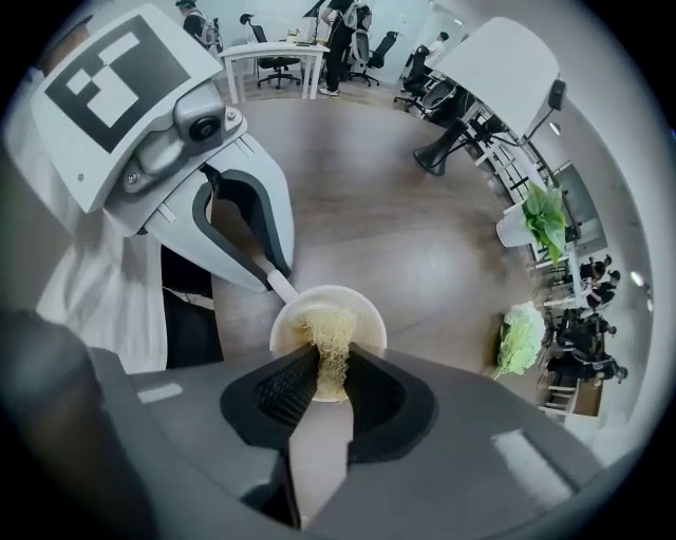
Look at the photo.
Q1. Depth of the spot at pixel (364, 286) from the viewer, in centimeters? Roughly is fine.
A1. 21 centimeters.

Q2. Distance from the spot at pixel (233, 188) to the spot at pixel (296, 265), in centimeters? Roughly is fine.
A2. 12 centimeters.

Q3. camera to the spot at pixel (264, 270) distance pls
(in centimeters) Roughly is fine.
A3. 19 centimeters.

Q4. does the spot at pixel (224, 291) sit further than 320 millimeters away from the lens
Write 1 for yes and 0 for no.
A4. 0

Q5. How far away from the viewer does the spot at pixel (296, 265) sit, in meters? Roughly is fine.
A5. 0.20 meters.

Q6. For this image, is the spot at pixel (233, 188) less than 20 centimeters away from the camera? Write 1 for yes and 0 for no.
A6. 1

